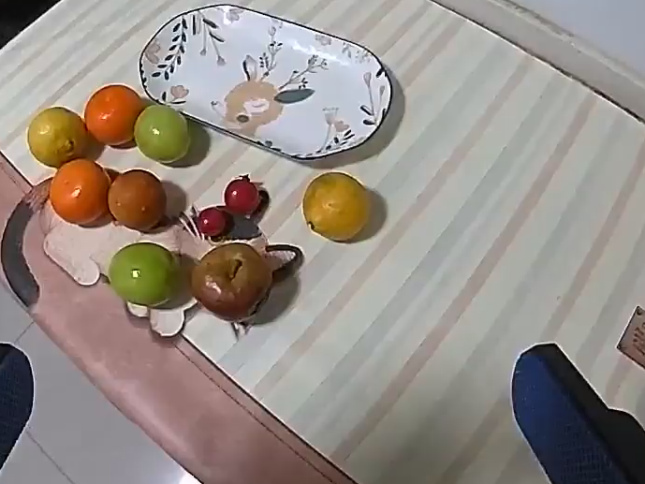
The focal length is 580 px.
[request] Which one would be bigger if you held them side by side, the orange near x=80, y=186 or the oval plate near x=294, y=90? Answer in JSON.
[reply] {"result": "oval plate"}
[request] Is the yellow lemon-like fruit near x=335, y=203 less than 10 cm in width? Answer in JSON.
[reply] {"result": true}
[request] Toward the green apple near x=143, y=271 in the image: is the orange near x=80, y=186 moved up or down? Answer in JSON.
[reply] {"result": "down"}
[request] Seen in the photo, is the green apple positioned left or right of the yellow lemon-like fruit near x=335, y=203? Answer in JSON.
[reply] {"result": "left"}
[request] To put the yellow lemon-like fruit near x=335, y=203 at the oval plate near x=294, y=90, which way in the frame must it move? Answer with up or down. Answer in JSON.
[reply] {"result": "up"}
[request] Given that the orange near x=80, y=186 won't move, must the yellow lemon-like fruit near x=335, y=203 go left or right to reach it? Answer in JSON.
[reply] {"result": "left"}
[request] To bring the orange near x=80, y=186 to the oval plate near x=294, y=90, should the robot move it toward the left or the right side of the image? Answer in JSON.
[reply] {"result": "right"}
